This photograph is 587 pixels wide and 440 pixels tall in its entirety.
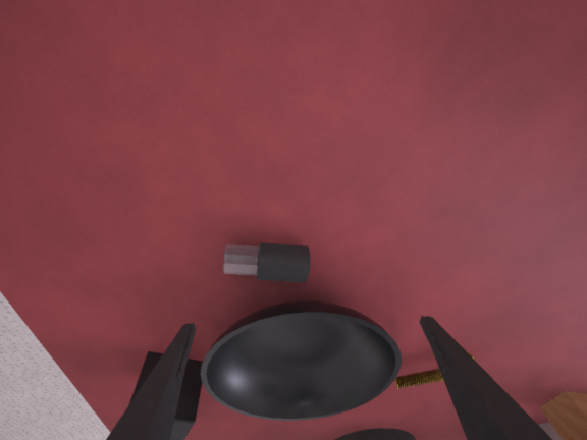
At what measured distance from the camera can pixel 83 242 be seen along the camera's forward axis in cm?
13.2

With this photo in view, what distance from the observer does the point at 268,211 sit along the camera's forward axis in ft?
0.43

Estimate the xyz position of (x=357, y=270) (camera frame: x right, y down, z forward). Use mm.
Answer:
(33, 26, 154)

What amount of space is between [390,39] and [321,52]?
2.2 centimetres

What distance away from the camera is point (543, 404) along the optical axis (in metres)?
0.26

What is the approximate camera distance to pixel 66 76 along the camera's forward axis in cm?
9.6

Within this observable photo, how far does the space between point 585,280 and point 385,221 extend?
13.1 centimetres

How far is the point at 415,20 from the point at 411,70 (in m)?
0.01

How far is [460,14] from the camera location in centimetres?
9.5

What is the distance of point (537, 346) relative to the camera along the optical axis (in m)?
0.21

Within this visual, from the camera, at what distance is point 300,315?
13.1 centimetres

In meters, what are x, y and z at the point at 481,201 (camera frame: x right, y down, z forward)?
(0.084, -0.008, 0.135)

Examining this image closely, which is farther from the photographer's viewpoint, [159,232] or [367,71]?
[159,232]

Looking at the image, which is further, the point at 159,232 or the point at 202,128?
the point at 159,232

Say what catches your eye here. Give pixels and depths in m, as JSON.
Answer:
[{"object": "plug", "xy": [268, 262], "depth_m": 0.128}, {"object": "block", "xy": [583, 426], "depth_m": 0.231}, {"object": "bowl", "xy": [301, 362], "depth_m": 0.191}]

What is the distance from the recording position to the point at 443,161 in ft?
0.40

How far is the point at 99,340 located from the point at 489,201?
220 mm
